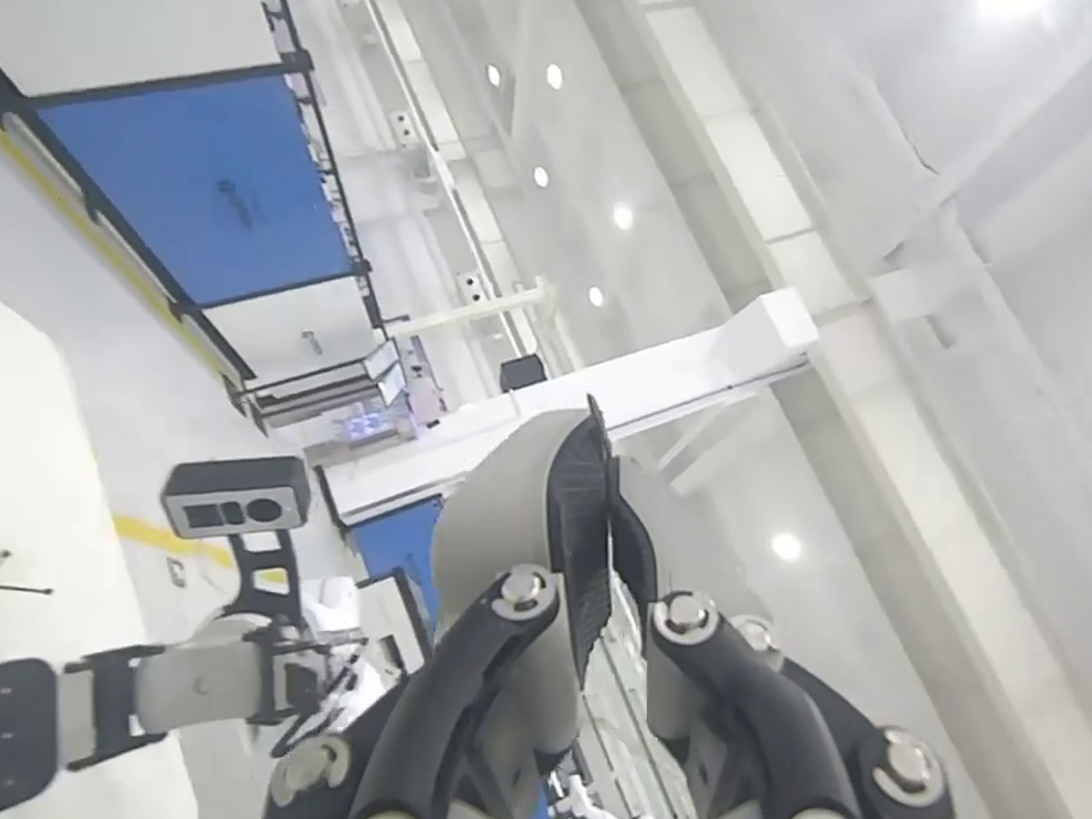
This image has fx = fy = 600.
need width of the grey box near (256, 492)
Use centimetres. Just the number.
4.2

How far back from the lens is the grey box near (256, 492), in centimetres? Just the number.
34.3

